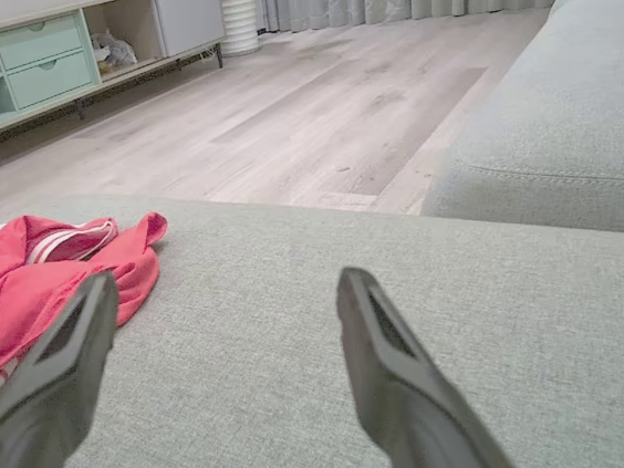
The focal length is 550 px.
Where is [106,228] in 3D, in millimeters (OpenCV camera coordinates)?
(-158, -4, 405)

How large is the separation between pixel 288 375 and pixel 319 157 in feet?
4.49

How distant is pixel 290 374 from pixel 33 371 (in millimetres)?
197

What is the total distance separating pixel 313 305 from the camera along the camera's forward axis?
31.3 cm

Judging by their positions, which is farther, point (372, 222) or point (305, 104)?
point (305, 104)

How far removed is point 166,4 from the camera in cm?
256.7

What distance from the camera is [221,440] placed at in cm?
23.1

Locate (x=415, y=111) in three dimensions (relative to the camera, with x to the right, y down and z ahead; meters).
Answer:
(0.328, -0.397, 1.859)

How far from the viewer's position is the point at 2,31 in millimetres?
1849

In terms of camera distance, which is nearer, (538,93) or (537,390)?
(537,390)

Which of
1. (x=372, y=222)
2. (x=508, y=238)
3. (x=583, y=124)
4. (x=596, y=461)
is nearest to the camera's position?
(x=596, y=461)

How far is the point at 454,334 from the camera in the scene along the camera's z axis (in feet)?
0.92

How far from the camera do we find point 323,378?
258 mm

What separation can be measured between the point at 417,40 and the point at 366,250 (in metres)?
2.76

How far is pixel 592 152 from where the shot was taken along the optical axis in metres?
0.57

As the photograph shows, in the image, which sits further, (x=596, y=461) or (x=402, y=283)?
(x=402, y=283)

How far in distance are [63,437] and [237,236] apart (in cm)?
34.2

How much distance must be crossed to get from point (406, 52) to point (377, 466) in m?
2.69

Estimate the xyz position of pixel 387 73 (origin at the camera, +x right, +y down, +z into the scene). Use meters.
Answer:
(0.309, -0.672, 2.387)

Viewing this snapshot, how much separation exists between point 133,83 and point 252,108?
3.824ft

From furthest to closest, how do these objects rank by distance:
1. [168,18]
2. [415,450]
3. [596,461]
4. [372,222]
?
[168,18] → [372,222] → [596,461] → [415,450]

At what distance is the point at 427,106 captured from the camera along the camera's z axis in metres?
1.89

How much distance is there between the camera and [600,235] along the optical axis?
0.38 meters
